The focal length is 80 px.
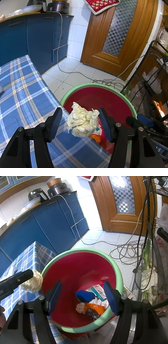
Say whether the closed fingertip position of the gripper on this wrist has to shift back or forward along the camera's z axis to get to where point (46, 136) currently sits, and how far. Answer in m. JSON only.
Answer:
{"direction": "back", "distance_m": 0.071}

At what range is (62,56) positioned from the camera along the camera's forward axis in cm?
126.2

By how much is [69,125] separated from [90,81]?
0.989m

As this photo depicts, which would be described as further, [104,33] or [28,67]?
[104,33]

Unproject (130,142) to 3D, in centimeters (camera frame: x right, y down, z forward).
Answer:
(12.6, 15.1, 14.2)

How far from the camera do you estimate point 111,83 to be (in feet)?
3.811

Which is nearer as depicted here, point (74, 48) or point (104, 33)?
point (104, 33)

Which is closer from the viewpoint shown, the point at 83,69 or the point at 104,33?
the point at 104,33

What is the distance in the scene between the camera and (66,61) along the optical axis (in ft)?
4.300

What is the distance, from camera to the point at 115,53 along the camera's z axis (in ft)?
3.500

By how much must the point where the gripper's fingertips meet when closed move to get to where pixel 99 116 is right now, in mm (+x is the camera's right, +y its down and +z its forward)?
(29, 7, -17)

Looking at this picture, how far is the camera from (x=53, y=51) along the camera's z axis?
0.972 meters

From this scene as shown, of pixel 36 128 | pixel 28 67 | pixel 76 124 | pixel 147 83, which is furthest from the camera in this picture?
pixel 147 83

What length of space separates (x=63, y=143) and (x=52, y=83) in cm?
89.6

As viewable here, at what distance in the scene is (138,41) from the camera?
80.6 cm

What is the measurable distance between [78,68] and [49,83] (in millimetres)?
518

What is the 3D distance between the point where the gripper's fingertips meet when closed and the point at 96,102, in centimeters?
21.7

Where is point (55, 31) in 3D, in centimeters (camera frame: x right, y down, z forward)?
(-34.4, -67.0, 80.6)

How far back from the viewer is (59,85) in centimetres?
93.6

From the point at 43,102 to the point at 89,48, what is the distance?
1.130 metres

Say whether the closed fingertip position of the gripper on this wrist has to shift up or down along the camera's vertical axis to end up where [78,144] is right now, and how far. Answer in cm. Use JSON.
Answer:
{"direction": "down", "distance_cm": 7.0}

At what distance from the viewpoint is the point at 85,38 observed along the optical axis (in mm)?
1059

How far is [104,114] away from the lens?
0.315 feet

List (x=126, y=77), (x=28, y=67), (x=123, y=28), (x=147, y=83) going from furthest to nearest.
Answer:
(x=126, y=77), (x=123, y=28), (x=147, y=83), (x=28, y=67)

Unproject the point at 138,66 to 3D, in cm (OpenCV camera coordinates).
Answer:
(40.1, -13.0, 47.5)

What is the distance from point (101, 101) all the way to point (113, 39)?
0.987 metres

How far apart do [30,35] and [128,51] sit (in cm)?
121.5
